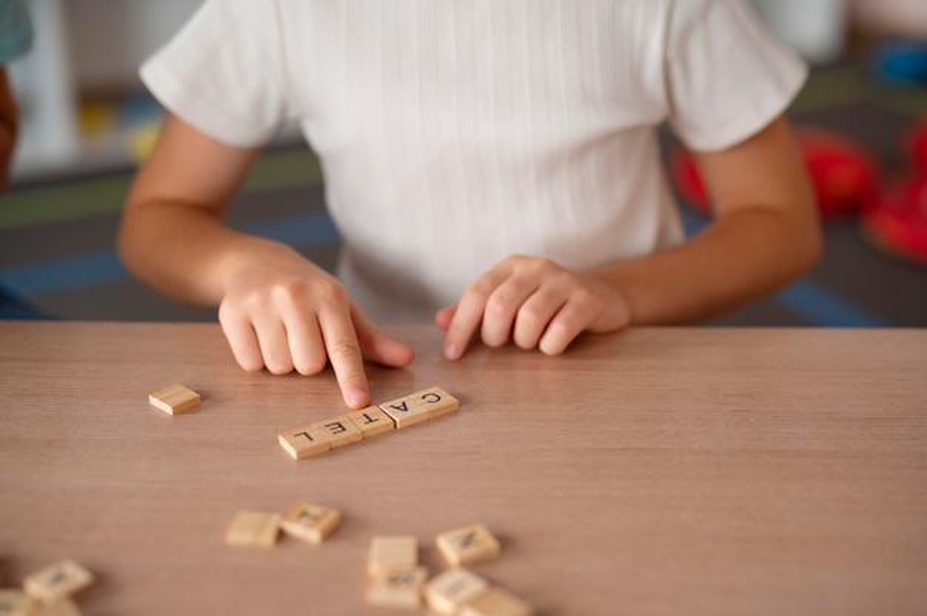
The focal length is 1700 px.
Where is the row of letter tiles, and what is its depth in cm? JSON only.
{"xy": [367, 422], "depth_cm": 87.7}
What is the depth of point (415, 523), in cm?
79.9
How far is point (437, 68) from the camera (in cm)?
115.7
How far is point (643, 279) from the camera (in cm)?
111.2
